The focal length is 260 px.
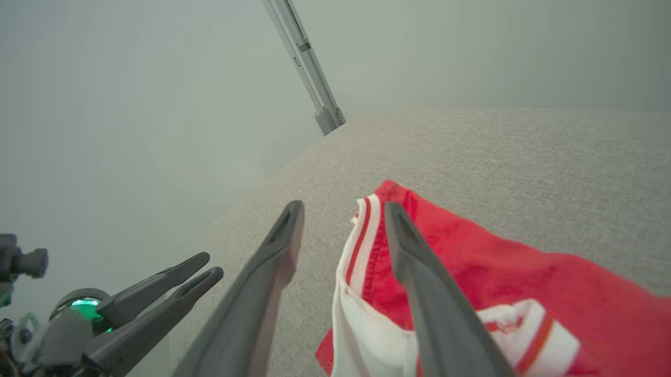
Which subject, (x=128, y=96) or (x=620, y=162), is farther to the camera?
(x=128, y=96)

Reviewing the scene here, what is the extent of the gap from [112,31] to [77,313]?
0.556 metres

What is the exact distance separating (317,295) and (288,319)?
33 mm

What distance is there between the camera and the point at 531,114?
0.320 metres

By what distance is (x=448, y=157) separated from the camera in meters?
0.306

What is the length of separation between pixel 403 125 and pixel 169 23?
0.521 m

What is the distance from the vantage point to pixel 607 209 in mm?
174

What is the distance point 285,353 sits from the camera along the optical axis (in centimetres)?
20.4

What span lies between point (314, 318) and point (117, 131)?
575mm

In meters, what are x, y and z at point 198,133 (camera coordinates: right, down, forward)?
(-0.313, -0.125, 0.595)

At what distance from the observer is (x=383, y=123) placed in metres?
0.503

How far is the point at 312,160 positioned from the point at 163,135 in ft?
1.136

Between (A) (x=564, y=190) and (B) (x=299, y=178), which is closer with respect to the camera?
(A) (x=564, y=190)

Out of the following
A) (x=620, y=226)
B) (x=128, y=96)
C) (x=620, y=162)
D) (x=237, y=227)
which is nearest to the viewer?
(x=620, y=226)

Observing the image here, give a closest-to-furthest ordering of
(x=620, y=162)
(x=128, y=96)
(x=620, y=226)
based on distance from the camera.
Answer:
(x=620, y=226) < (x=620, y=162) < (x=128, y=96)

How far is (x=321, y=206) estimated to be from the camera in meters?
0.342

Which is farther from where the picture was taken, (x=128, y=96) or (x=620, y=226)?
(x=128, y=96)

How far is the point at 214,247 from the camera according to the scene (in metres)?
0.397

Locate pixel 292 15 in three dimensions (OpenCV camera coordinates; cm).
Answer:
(-10.3, -43.0, 63.5)

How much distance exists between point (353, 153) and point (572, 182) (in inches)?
11.31

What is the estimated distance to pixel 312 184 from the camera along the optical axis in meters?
0.410

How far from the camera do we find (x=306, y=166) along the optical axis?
48.2cm

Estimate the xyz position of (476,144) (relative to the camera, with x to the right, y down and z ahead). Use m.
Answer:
(0.172, -0.051, 0.306)
